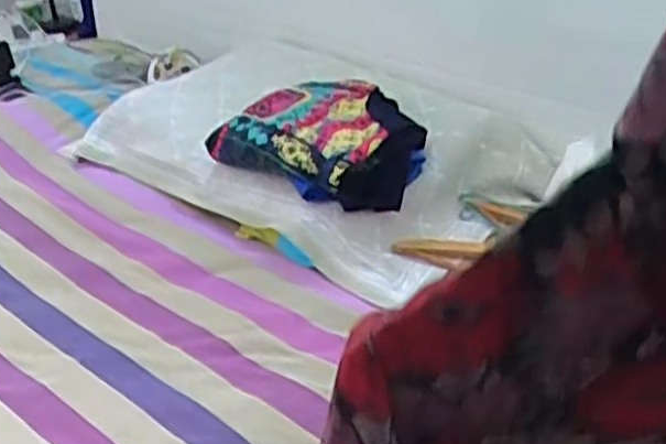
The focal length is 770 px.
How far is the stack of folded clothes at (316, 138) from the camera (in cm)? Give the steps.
Endpoints: (214, 129), (399, 208)
Physical span: about 28.7 cm
Apparent span = sqrt((399 - 214)^2 + (208 - 129)^2) = 201 px
Distance from the camera = focal length * physical span / apparent span = 770 * 28.7 / 201 = 109.9 cm
